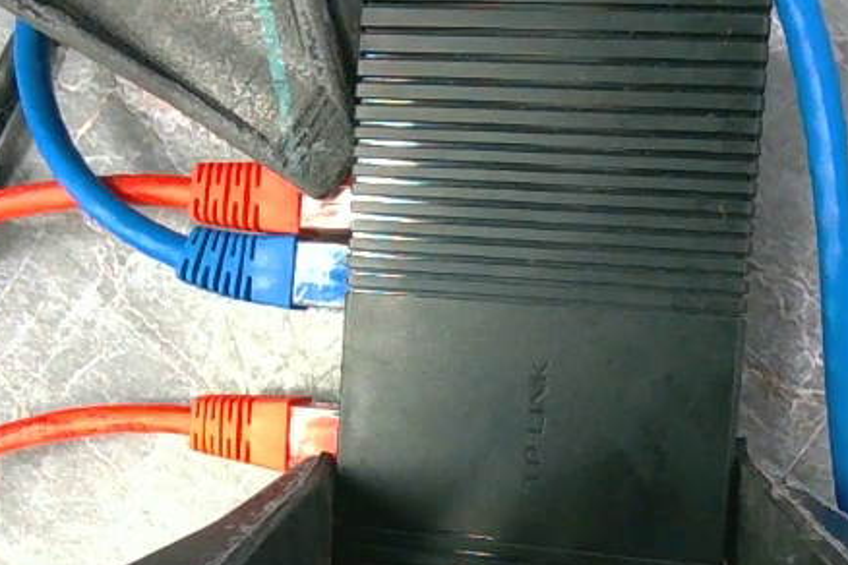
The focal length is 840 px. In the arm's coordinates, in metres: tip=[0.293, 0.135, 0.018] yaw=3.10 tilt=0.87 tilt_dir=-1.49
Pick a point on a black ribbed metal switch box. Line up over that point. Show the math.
Black ribbed metal switch box: at (560, 99)
Where the gripper would land: (533, 468)
Gap right in the picture ≈ 0.008 m
Gap up in the picture ≈ 0.059 m
Picture right, in the arm's axes = (cos(yaw), sin(yaw)) = (cos(3.10), sin(3.10)) = (-0.999, 0.042)
Picture up, in the arm's axes = (-sin(yaw), cos(yaw)) = (-0.042, -0.999)
Move = gap right × picture right + gap up × picture up = 0.008 × (-0.999, 0.042) + 0.059 × (-0.042, -0.999) = (-0.010, -0.059) m
Target = tip + move = (0.293, 0.135) + (-0.010, -0.059) = (0.283, 0.076) m
Length of the move = √((-0.010)² + (-0.059)²) = 0.060 m
Lined up before the move (within 0.02 m)? 0.060 ≥ 0.02, so no
